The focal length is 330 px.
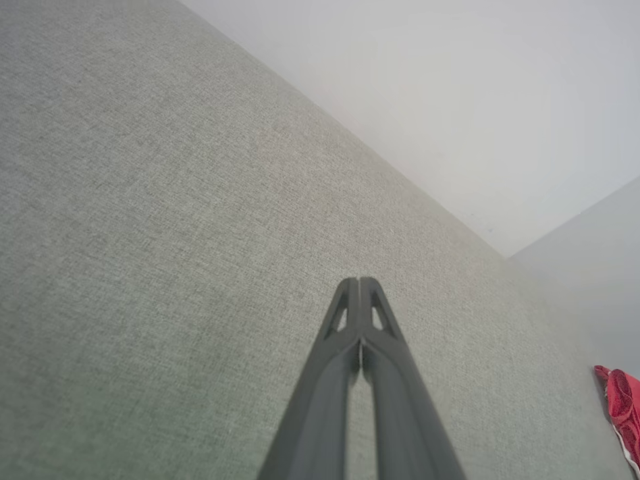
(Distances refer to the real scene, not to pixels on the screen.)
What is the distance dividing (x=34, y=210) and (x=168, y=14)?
0.892ft

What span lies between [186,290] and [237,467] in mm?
85

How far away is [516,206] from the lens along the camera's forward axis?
66.4 cm

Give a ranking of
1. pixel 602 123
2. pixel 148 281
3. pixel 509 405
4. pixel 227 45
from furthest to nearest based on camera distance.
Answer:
1. pixel 602 123
2. pixel 227 45
3. pixel 509 405
4. pixel 148 281

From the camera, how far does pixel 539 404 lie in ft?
0.96

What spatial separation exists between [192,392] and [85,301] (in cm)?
6.0

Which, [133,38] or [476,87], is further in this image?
[476,87]

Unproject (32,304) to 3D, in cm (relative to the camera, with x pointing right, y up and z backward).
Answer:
(-11.3, -2.6, -14.2)

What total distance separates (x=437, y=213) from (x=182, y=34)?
0.33 meters

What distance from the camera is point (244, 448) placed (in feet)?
0.51

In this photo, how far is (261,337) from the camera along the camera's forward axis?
184 millimetres

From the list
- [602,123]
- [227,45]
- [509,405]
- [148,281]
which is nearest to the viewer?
[148,281]

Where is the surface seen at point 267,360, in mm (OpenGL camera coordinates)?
(-27, -63, -179)

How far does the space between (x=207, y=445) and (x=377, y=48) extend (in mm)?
557

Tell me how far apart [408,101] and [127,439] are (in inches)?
23.14

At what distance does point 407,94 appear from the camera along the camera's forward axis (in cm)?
56.1

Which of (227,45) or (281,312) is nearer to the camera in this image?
(281,312)

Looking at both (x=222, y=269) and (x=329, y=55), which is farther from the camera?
(x=329, y=55)

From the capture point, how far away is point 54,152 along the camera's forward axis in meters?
0.18

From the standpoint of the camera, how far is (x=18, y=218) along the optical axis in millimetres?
154

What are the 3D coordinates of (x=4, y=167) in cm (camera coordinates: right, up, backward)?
(-14.4, 3.3, -16.2)

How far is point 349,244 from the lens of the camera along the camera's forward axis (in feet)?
0.85

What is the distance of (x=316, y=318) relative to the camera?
0.21 meters
